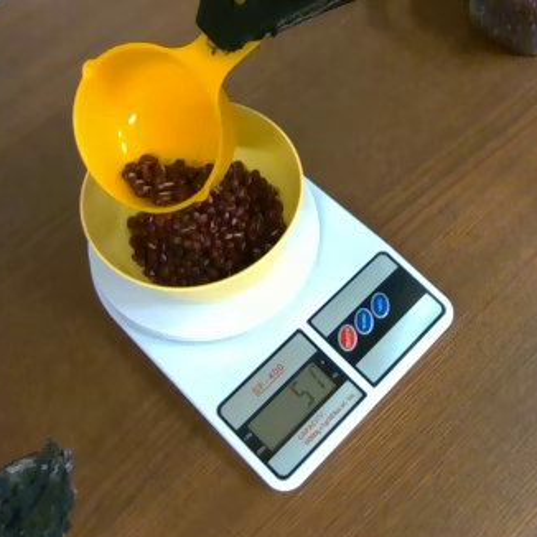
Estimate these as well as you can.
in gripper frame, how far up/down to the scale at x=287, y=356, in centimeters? The up/down offset of the scale at x=287, y=356 from the tool axis, in the tool frame, is 9.6 cm down.
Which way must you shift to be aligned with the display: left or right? Relative to my fingers, the display is on my left.
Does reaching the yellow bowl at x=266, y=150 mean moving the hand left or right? Relative to my fingers, the yellow bowl at x=266, y=150 is on my left.
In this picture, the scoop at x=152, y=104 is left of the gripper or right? In this image, the scoop at x=152, y=104 sits on the gripper's left.
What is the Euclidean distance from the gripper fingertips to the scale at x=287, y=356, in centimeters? Right now, the scale is 21.9 cm from the gripper tips.
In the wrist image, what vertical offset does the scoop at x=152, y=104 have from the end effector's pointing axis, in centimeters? On the wrist cam picture, the scoop at x=152, y=104 is away from where the fingers aim, vertically, by 4.7 cm up.
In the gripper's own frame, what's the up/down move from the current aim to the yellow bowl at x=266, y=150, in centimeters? In the tool frame, the up-or-down offset from the tool line to the yellow bowl at x=266, y=150 is 1.1 cm up.
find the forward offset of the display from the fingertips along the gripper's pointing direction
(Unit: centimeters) Along the gripper's pointing direction, the display lies ahead of the fingertips by 17.9 cm.
